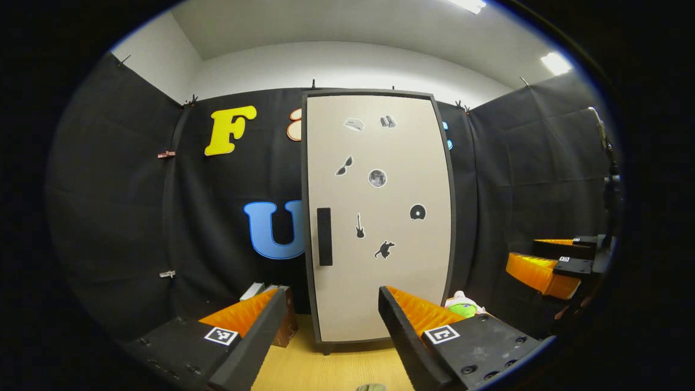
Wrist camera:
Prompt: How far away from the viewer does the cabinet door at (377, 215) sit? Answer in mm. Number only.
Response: 452

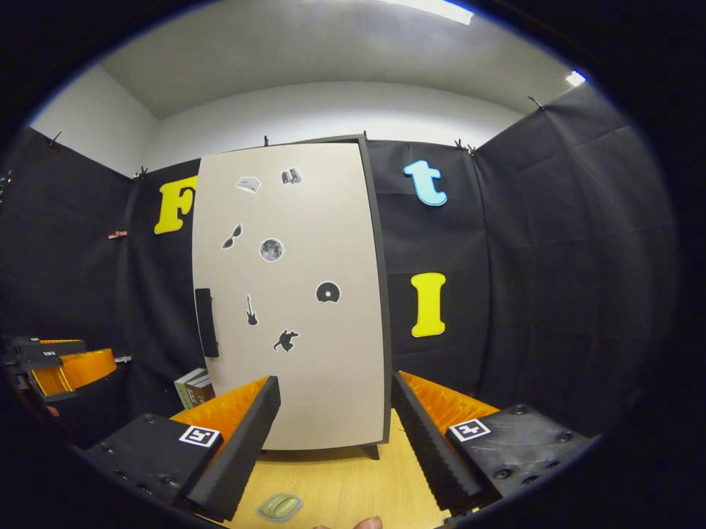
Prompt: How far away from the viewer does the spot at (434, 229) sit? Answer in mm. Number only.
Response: 1001

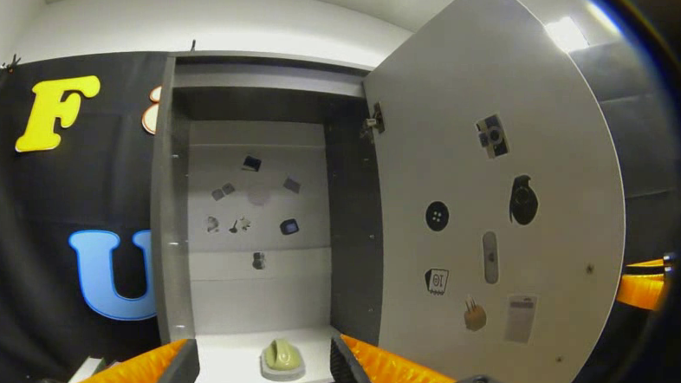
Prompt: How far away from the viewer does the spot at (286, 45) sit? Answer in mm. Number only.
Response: 1015

